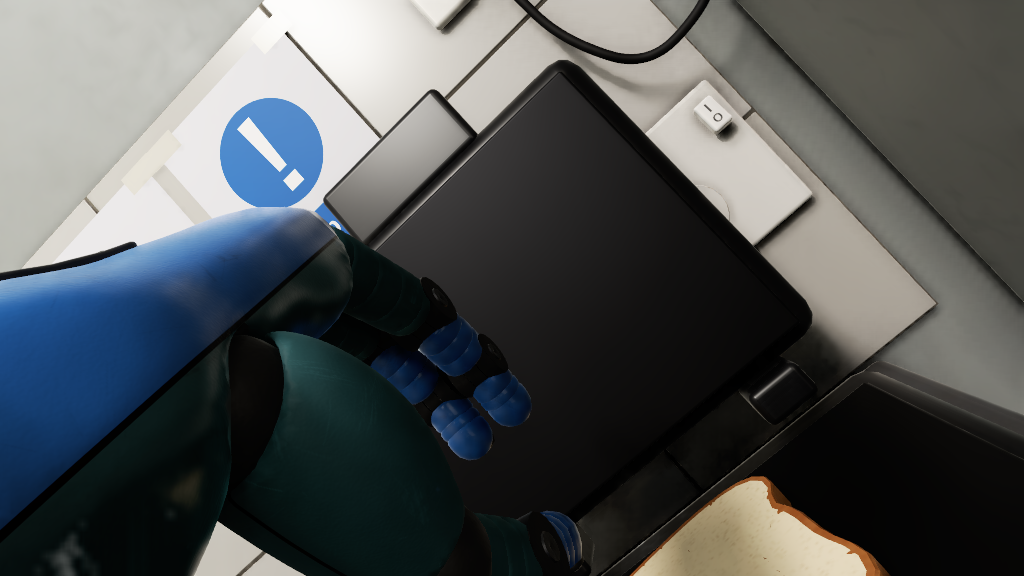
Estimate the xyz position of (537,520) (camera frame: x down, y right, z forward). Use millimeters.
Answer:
(53, 6, 134)

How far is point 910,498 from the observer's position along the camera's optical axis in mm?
203

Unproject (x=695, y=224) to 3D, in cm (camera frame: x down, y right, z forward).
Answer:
(-3.4, 9.8, 31.8)

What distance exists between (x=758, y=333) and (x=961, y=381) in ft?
0.629

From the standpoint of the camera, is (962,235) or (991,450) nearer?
(991,450)

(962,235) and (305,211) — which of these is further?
(962,235)

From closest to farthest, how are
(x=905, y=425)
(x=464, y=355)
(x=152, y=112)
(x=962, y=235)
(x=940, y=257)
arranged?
(x=464, y=355) < (x=905, y=425) < (x=962, y=235) < (x=940, y=257) < (x=152, y=112)

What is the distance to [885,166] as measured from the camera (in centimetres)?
39.2

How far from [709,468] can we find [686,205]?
200 mm

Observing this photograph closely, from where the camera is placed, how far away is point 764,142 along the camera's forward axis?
38.7 centimetres

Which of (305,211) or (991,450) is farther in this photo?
(991,450)

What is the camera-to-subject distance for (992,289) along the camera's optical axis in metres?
0.388

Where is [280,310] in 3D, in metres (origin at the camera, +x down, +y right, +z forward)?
(0.004, -0.037, 0.095)

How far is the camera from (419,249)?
1.140 feet

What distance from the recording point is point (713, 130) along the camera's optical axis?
38.0 centimetres

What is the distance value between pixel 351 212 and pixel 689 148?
222mm

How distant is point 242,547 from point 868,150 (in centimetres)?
54.0

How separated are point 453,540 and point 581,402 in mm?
238

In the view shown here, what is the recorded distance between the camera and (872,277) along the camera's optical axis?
1.285 feet

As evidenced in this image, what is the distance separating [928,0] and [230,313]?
0.295 meters

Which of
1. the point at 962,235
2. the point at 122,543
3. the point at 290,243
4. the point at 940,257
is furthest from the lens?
the point at 940,257

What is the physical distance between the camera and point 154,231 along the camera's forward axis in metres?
0.458

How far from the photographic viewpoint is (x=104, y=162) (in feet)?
1.533
